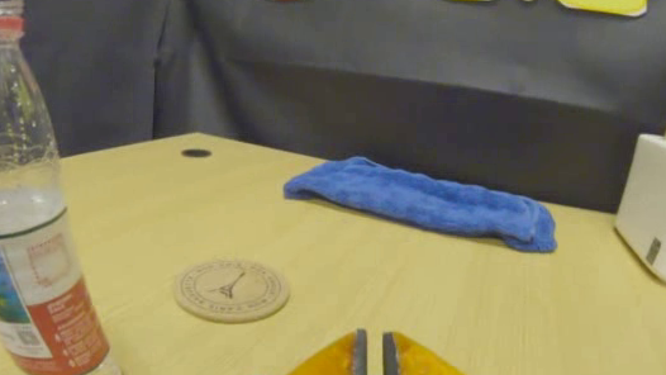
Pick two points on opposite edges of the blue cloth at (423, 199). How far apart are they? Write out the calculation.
Real size: about 32.9 cm
Edge pixels: (305, 172), (553, 229)
Size in pixels = sqrt((553 - 305)^2 + (229 - 172)^2) = 254 px
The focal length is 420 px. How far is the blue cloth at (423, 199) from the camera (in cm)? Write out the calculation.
Depth = focal length * real size / size in pixels = 420 * 32.9 / 254 = 54.4 cm
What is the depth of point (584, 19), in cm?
50.7
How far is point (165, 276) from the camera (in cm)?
29.1
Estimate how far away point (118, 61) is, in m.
0.93
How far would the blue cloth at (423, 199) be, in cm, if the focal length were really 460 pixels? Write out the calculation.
Depth = focal length * real size / size in pixels = 460 * 32.9 / 254 = 59.6 cm
